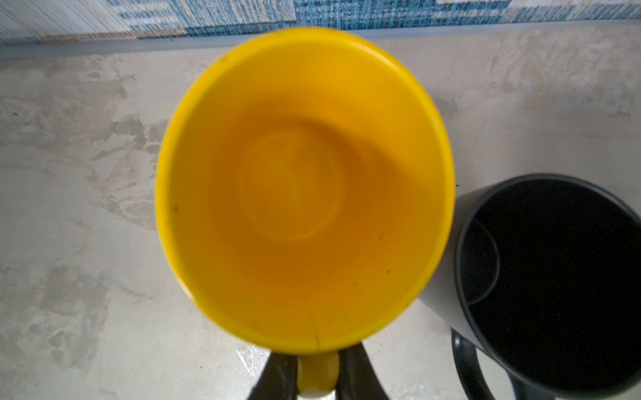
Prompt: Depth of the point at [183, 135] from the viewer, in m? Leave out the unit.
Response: 0.060

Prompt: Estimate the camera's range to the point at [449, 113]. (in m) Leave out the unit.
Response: 0.204

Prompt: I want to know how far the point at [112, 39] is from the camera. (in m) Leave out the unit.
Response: 0.264

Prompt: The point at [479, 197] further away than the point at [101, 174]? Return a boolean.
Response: False

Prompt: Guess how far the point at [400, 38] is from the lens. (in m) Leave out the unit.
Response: 0.221

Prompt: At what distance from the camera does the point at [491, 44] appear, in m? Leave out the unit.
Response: 0.210

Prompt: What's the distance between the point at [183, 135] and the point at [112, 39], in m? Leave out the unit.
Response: 0.329

